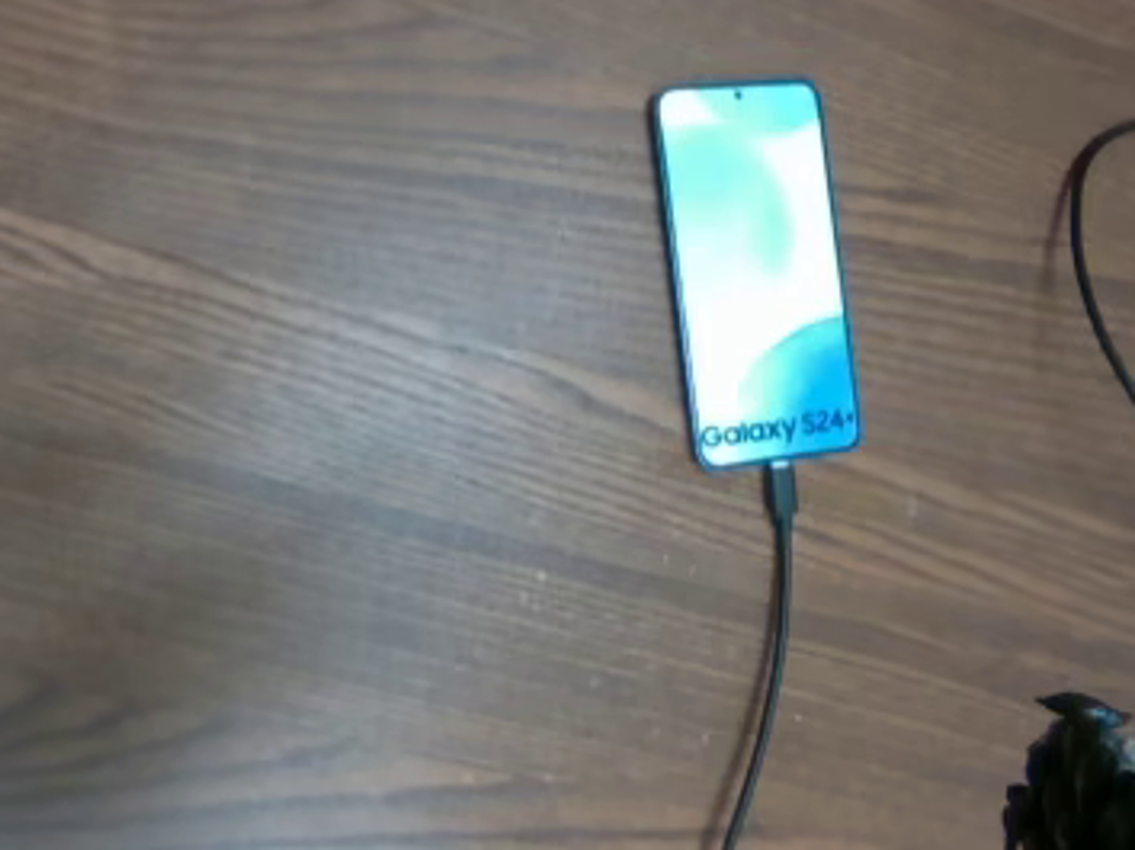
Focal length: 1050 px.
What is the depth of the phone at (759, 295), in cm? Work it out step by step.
Physical size ≈ 15.7 cm
Endpoints: (732, 82), (781, 461)
Size in pixels = √((781 − 732)² + (461 − 82)²) = 382 px
Depth = focal length × physical size ÷ size in pixels = 1050 × 15.7 ÷ 382 = 43.2 cm
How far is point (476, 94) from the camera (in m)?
0.414
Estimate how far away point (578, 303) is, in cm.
42.1
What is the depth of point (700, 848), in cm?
42.8
